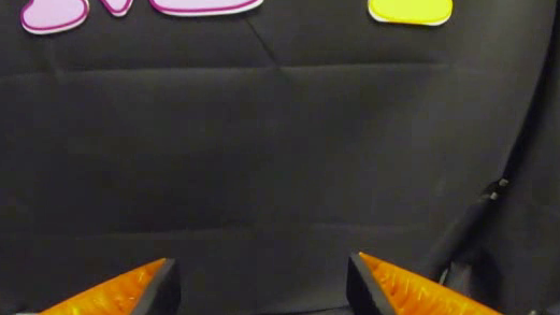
(1) farther from camera: the black cloth wall seen at <235, 154> or point <424, 305>? Tell me briefly.
Solution: The black cloth wall seen at <235, 154>.
(2) Quick one: depth of point <242, 275>? Tell me briefly.
Solution: It's 28.1 inches away.
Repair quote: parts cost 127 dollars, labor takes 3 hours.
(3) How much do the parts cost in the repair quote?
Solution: 127 dollars
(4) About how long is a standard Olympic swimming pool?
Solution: 50 meters
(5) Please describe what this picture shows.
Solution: Two orange and black gripper fingers reach in from the bottom toward a creased black fabric surface, with the edges of pink and yellow cutout shapes along the top.
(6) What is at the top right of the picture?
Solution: A yellow cutout shape with a white edge
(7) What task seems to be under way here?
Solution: It isn't clear, as the gripper is open and holding nothing.
